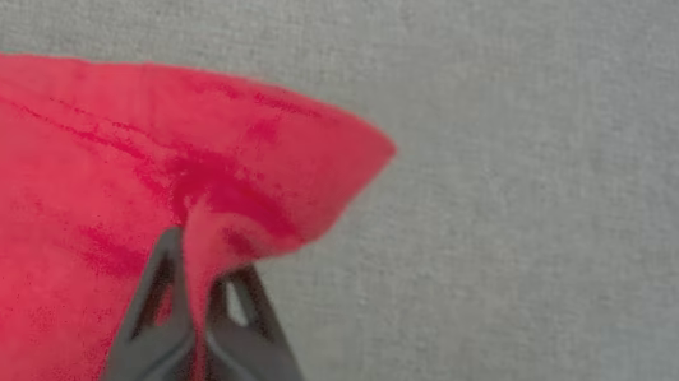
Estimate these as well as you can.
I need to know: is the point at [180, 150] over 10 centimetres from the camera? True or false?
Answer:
true
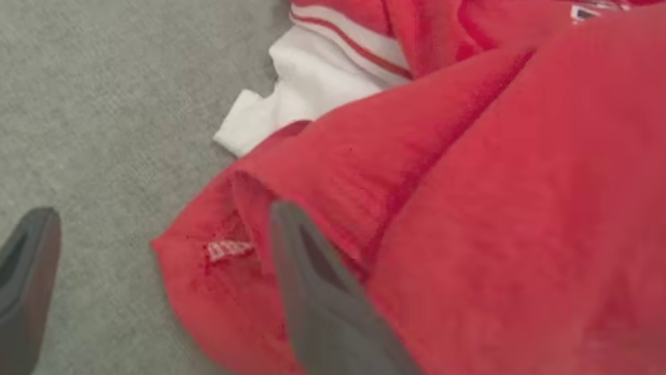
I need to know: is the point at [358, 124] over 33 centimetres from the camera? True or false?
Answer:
false
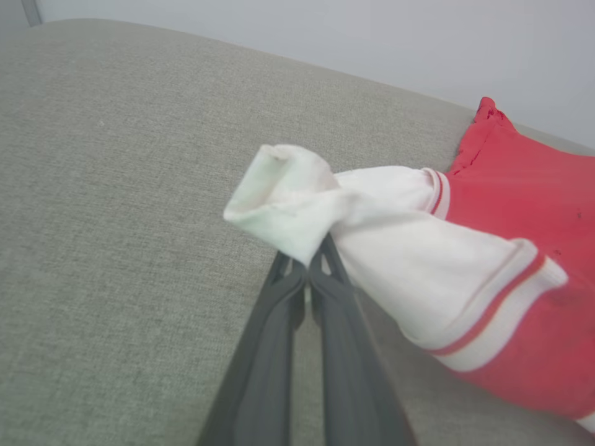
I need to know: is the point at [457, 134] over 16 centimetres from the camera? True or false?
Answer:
true
